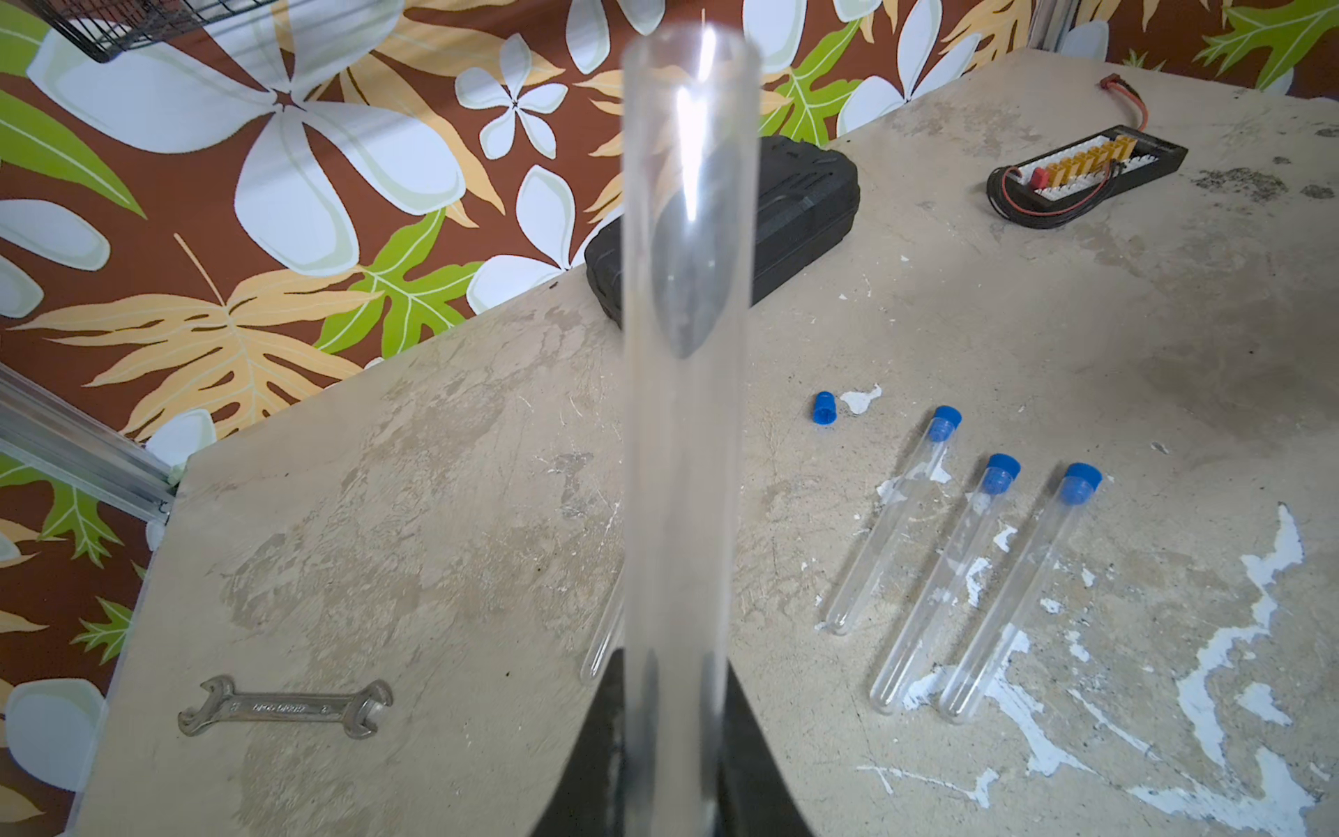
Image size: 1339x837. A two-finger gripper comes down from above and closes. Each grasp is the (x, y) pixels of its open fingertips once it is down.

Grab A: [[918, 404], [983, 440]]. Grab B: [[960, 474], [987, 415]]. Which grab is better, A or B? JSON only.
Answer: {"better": "A", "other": "misses"}

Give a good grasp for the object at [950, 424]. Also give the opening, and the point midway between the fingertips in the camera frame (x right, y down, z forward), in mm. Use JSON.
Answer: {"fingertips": [[914, 418], [969, 444]], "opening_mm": 36, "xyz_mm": [184, 11, 315]}

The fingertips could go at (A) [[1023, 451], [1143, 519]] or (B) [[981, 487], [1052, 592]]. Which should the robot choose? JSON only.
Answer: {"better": "A", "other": "misses"}

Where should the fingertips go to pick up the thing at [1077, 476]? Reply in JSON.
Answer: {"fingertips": [[1038, 472], [1111, 509]]}

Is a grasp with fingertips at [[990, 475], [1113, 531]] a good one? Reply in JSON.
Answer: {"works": false, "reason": "finger_hits_object"}

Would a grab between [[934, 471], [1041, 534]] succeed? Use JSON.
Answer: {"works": false, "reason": "slips"}

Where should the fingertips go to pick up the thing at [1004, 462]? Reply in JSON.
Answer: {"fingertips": [[964, 465], [1030, 497]]}

